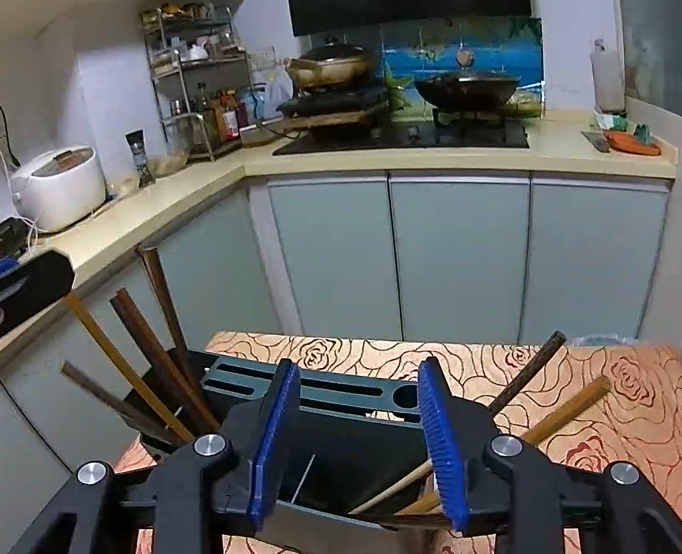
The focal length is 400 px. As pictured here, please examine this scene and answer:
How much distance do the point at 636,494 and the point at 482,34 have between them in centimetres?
150.5

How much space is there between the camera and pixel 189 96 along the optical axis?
4.109 ft

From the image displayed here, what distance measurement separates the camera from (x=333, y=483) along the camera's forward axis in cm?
26.7

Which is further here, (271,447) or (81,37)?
(81,37)

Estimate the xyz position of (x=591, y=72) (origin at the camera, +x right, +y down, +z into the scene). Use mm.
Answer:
(884, -730, 1091)

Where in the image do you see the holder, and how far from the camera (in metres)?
(363, 496), 0.264 metres

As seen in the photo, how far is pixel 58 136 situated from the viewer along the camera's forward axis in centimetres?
106.9

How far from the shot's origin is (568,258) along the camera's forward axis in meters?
0.94

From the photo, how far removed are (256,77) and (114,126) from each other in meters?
0.69

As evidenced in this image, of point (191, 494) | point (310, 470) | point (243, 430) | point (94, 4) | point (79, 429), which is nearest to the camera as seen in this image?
point (191, 494)

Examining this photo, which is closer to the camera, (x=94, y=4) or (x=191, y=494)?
(x=191, y=494)

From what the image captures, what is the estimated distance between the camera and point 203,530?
55 millimetres

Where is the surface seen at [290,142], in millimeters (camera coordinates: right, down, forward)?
(-174, -452, 1297)

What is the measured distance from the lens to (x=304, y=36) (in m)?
1.40

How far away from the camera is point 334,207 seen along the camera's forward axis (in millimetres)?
1120

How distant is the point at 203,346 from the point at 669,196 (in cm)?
130.0

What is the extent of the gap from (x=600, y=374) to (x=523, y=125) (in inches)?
40.10

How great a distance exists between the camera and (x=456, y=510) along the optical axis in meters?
0.07
